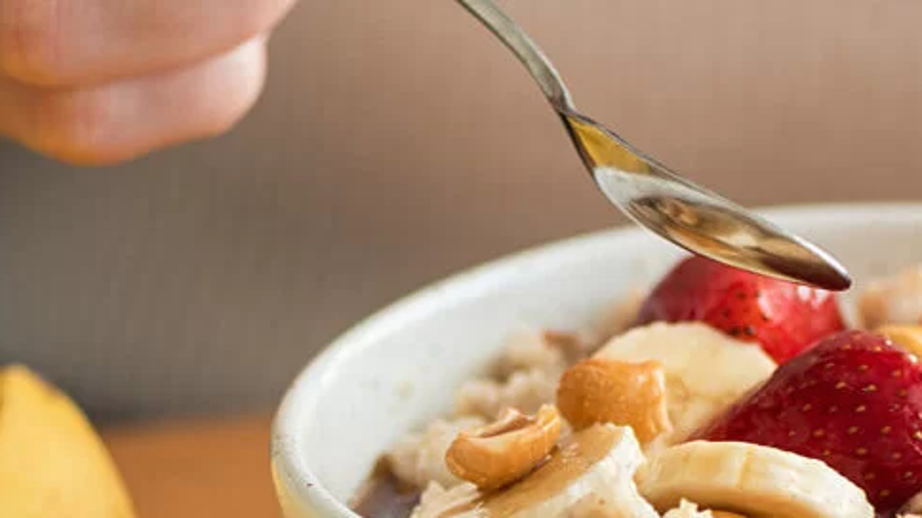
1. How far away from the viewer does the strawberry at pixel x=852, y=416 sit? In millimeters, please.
402 mm
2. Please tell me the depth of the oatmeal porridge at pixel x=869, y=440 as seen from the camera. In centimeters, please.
40.2 cm
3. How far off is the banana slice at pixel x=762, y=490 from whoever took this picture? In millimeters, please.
381 mm
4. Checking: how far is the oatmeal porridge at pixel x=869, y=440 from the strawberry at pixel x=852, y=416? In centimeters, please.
0.4 cm
